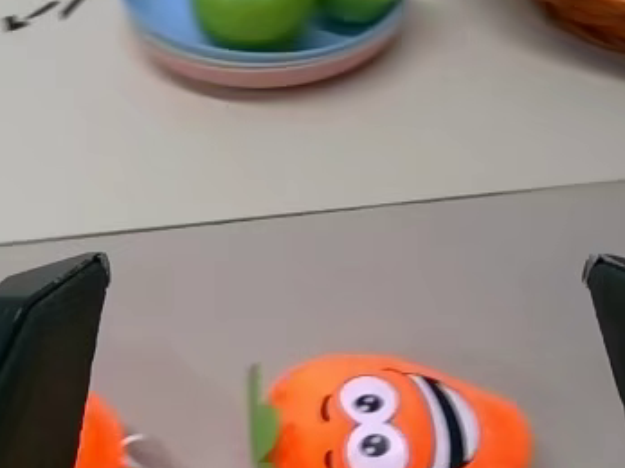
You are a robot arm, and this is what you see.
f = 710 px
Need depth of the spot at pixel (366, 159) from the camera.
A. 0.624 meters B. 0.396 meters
B
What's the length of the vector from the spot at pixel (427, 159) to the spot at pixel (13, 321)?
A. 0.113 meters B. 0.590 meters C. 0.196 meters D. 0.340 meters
D
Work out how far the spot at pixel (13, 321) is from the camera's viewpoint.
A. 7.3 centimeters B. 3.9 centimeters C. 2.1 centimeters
A
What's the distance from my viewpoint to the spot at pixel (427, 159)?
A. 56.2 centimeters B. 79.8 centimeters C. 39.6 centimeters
C
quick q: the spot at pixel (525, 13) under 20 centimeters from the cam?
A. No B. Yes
A
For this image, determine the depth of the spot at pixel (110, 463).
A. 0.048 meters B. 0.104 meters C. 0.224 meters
C
